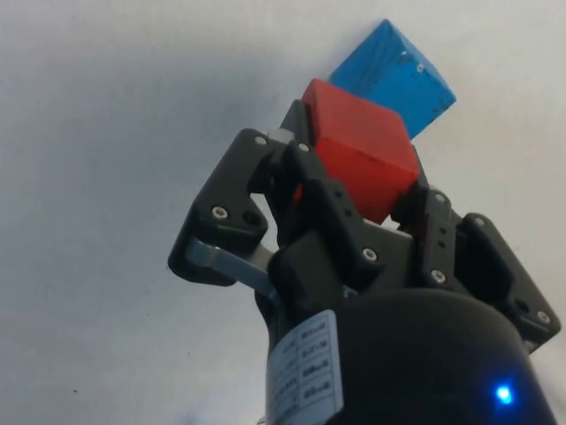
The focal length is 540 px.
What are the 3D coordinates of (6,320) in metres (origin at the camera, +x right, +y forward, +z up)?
(-0.250, 0.487, -0.089)

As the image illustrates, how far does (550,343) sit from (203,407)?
38.0cm

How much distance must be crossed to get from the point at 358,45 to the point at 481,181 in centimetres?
15.7

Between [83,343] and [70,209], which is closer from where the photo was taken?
[70,209]

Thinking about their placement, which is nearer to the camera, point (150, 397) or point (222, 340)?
point (222, 340)

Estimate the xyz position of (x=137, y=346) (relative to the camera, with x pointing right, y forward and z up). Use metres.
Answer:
(-0.143, 0.525, -0.121)

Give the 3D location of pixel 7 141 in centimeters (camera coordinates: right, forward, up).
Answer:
(-19.0, 37.2, 5.5)

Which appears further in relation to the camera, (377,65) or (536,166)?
(536,166)

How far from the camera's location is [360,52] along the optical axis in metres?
0.34

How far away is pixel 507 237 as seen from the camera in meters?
0.47

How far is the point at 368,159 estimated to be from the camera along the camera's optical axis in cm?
20.9

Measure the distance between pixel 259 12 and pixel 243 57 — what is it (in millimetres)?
30

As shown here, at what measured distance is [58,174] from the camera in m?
0.39

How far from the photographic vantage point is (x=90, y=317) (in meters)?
0.49

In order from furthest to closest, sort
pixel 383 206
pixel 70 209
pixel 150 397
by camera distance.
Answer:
1. pixel 150 397
2. pixel 70 209
3. pixel 383 206

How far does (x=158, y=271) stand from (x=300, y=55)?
0.22 meters

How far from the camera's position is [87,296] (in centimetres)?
47.5

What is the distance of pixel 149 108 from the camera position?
0.36 m

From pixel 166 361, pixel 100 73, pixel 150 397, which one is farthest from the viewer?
pixel 150 397

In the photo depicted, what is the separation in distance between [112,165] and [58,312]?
6.78 inches

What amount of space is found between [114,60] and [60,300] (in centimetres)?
23.4

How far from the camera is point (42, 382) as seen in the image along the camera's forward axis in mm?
549

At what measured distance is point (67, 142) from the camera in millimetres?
377
